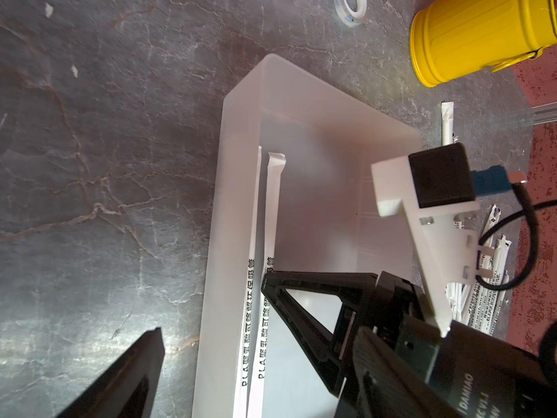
**Question:** Before approaching the bucket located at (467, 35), how far must I move horizontally and vertically to be lined up, in millimeters?
**Answer:** 234 to the right; 130 up

**Question:** Can you tell how far the bucket is from the camera, in millimeters?
**Answer:** 259

